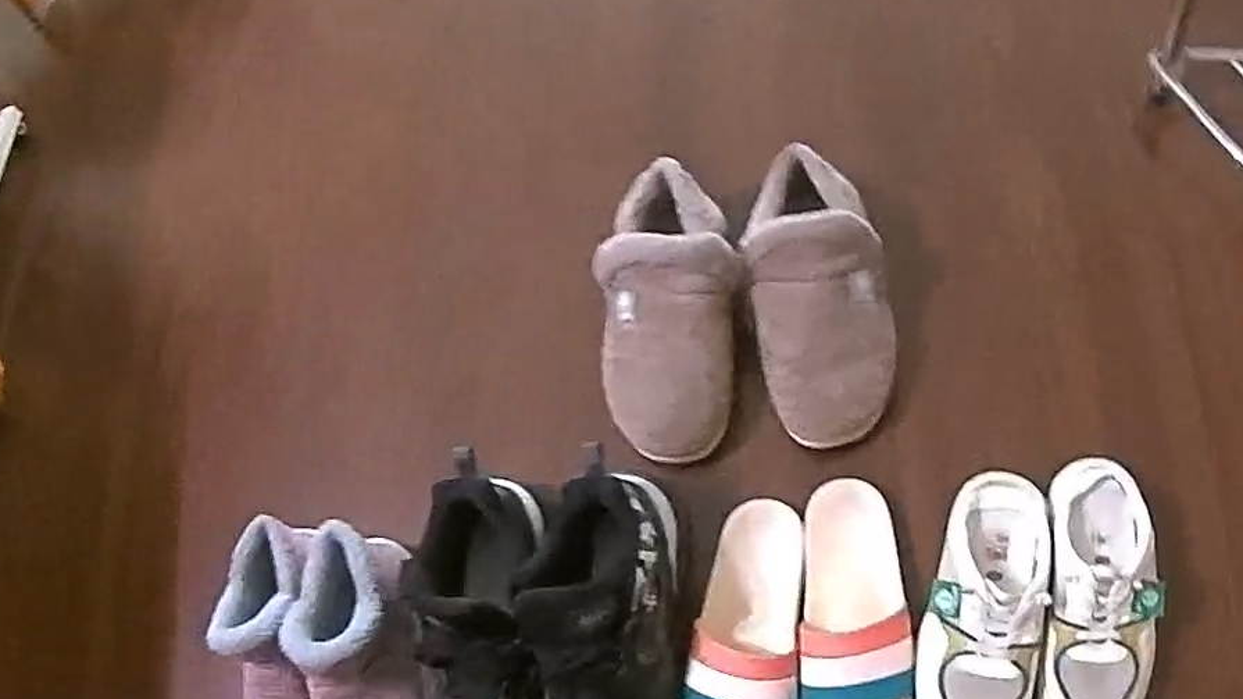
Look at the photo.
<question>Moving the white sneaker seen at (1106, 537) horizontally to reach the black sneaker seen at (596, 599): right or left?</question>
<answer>Left.</answer>
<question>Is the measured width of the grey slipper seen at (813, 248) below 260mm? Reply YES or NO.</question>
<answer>YES.</answer>
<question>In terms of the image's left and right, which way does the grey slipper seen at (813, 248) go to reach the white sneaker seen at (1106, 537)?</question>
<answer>Right.</answer>
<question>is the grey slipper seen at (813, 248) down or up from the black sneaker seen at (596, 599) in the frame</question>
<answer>Up.</answer>
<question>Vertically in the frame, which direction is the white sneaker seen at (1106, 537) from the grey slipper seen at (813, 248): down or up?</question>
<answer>Down.</answer>
